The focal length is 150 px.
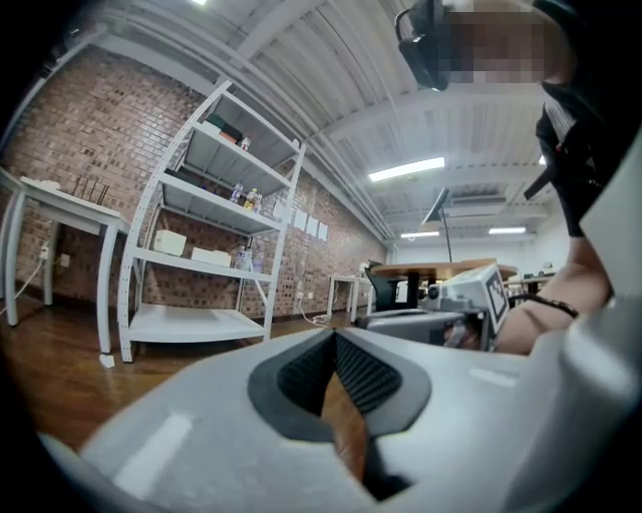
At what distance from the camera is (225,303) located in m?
1.272

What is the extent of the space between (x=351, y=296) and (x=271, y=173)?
259.8cm

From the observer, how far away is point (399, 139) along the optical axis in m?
1.829

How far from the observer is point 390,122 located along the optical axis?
160.1 centimetres

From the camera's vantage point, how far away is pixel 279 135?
3.504 ft

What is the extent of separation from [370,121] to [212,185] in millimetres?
1910

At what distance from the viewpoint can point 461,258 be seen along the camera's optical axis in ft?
11.120

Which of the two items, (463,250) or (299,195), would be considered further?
(463,250)

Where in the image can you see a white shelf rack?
[215, 250]

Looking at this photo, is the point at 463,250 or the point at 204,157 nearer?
the point at 204,157

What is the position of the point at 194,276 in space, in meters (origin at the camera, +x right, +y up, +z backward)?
(-1.122, -0.183, -1.074)

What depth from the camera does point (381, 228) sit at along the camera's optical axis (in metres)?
4.240

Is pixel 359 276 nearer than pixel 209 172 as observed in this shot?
No

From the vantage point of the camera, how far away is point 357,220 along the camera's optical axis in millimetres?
3425

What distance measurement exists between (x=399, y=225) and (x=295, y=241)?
3.402 m

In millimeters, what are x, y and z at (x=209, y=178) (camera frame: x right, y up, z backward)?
(-1066, 713, -1128)

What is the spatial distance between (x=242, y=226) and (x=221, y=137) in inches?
30.06

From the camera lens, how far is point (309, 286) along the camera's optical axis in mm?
2174
